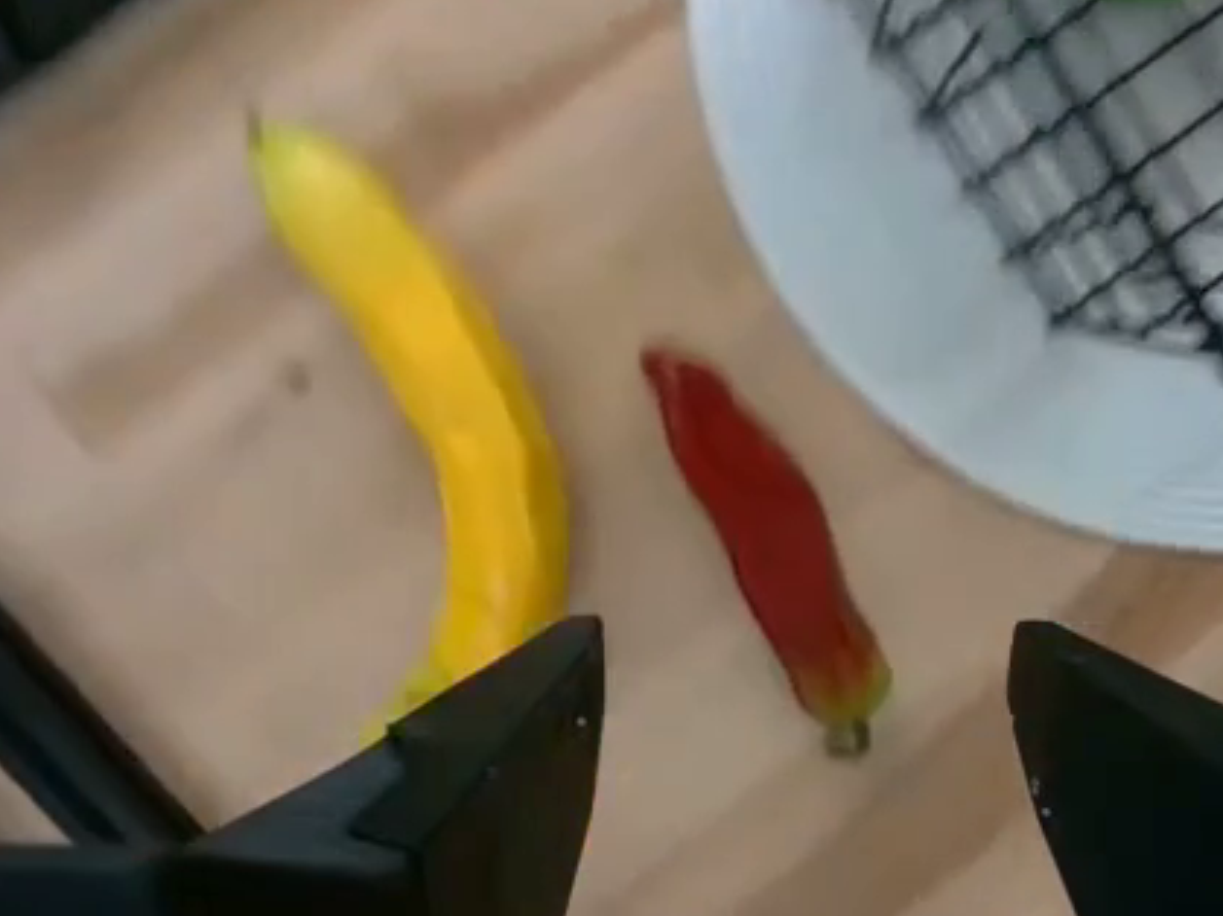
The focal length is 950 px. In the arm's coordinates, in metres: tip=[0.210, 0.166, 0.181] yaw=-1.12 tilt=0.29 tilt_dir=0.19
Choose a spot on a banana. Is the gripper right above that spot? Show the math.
Banana: at (427, 406)
Where the gripper would land: (730, 528)
Gap right in the picture ≈ -0.085 m
Gap up in the picture ≈ 0.036 m
Picture right, in the arm's axes = (cos(yaw), sin(yaw)) = (cos(-1.12), sin(-1.12)) = (0.436, -0.900)
Picture up, in the arm's axes = (-sin(yaw), cos(yaw)) = (0.900, 0.436)
Move = gap right × picture right + gap up × picture up = -0.085 × (0.436, -0.900) + 0.036 × (0.900, 0.436) = (-0.005, 0.092) m
New position = tip + move = (0.210, 0.166) + (-0.005, 0.092) = (0.205, 0.258) m
Distance to move = √((-0.005)² + 0.092²) = 0.092 m
Lined up (within 0.02 m)? 0.092 ≥ 0.02, so no
